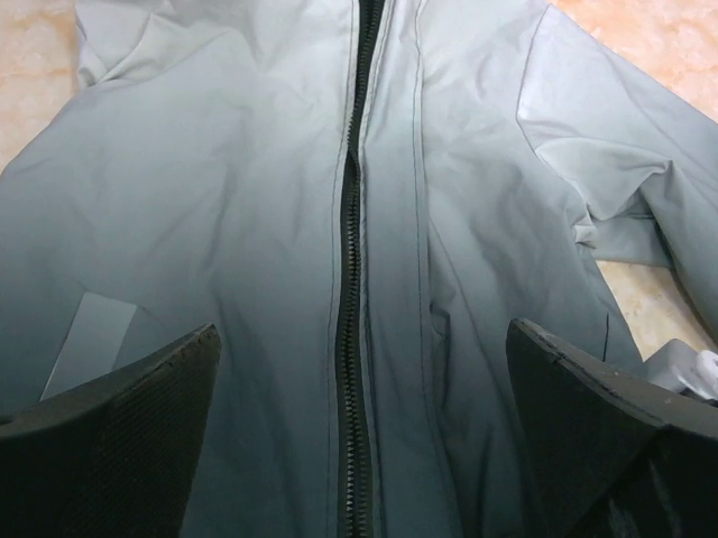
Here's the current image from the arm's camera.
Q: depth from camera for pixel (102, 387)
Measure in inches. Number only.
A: 3.6
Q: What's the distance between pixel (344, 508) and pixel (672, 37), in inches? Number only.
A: 20.6
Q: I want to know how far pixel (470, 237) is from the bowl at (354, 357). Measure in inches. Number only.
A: can't see any bowl
